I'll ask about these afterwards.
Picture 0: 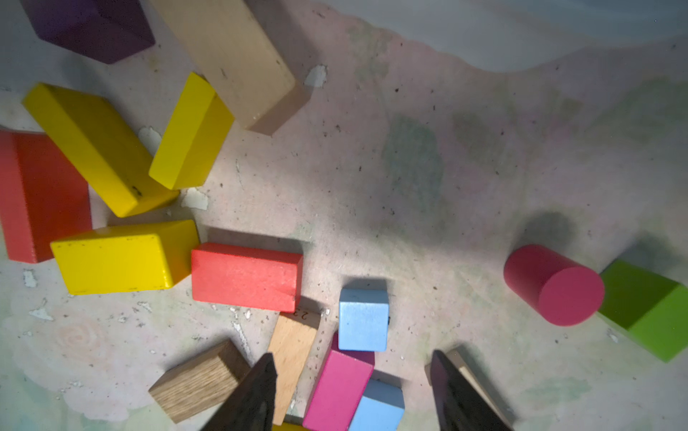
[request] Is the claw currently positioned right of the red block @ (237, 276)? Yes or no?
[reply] Yes.
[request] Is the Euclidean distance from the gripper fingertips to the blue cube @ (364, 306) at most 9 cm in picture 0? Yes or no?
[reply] Yes.
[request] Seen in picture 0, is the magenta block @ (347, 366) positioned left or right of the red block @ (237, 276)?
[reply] Right.
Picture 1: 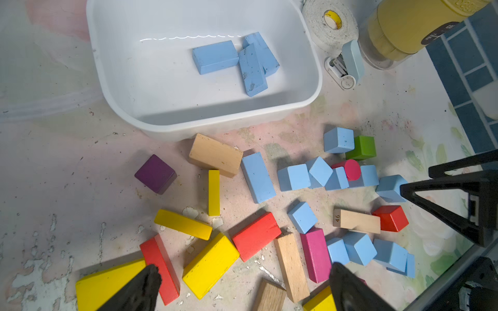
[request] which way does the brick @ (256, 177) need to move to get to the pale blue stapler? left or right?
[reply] Right.
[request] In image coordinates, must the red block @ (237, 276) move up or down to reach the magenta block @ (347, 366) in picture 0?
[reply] Down.
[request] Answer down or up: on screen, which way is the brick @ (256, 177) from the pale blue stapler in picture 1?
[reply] Down.
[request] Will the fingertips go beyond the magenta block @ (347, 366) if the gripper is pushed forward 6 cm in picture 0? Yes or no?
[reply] Yes.
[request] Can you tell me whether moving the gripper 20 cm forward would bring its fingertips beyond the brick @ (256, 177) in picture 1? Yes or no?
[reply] Yes.
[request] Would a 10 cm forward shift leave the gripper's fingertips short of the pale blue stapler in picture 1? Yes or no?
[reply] Yes.
